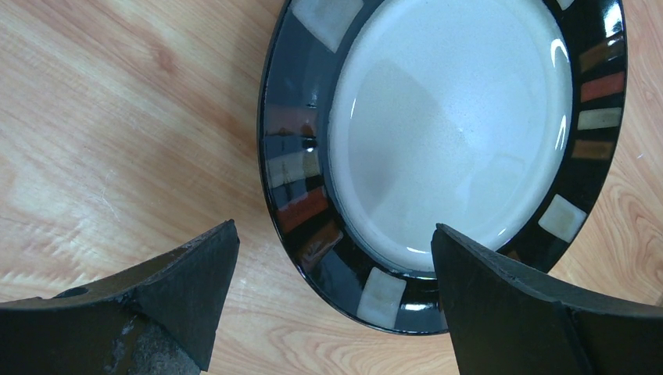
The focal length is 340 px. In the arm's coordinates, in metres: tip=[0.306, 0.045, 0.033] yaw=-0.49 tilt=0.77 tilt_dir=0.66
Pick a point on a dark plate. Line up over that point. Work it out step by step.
Dark plate: at (335, 263)
Where the gripper would land: (329, 226)
Offset right in the picture: about 0.003 m
Offset up in the picture: about -0.018 m
Picture right, in the arm's axes = (cos(yaw), sin(yaw)) = (cos(-0.49), sin(-0.49)) = (0.882, -0.471)
Picture up, in the arm's axes = (-sin(yaw), cos(yaw)) = (0.471, 0.882)
Move = offset right * picture right + offset up * picture up = 0.003 * (0.882, -0.471) + (-0.018) * (0.471, 0.882) = (-0.006, -0.017) m
New position = tip + move = (0.306, 0.045) + (-0.006, -0.017) = (0.300, 0.028) m
Length of the move = sqrt((-0.006)^2 + (-0.017)^2) = 0.018 m
Lined up already (within 0.02 m)? 0.018 < 0.02, so yes
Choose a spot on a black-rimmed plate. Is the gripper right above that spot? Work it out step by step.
Black-rimmed plate: at (440, 111)
Where the gripper would land: (329, 226)
Offset right in the picture: about 0.063 m
Offset up in the picture: about 0.053 m
Picture right, in the arm's axes = (cos(yaw), sin(yaw)) = (cos(-0.49), sin(-0.49)) = (0.882, -0.471)
Picture up, in the arm's axes = (-sin(yaw), cos(yaw)) = (0.471, 0.882)
Move = offset right * picture right + offset up * picture up = 0.063 * (0.882, -0.471) + 0.053 * (0.471, 0.882) = (0.081, 0.017) m
New position = tip + move = (0.306, 0.045) + (0.081, 0.017) = (0.387, 0.062) m
Length of the move = sqrt(0.081^2 + 0.017^2) = 0.083 m
Lined up (within 0.02 m)? 0.083 >= 0.02, so no
